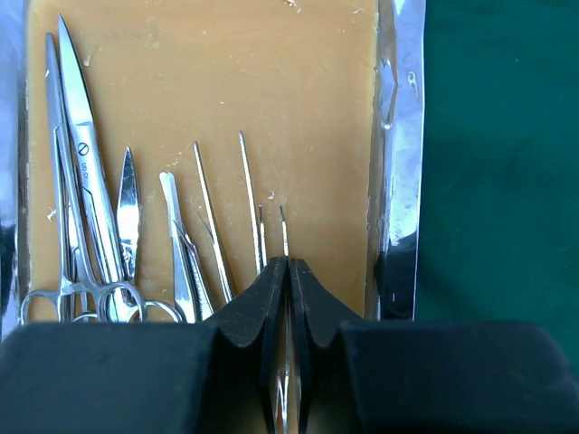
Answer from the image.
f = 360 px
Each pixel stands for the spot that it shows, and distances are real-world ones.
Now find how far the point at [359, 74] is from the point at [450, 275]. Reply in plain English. Measured in 3D, the distance from the point at [450, 275] to the point at [359, 74] is 9.1 centimeters.
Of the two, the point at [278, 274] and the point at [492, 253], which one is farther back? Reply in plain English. Of the pair the point at [278, 274] and the point at [492, 253], the one farther out is the point at [492, 253].
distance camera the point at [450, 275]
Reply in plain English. Relative to the camera, the point at [450, 275] sits at a depth of 14.8 centimeters.
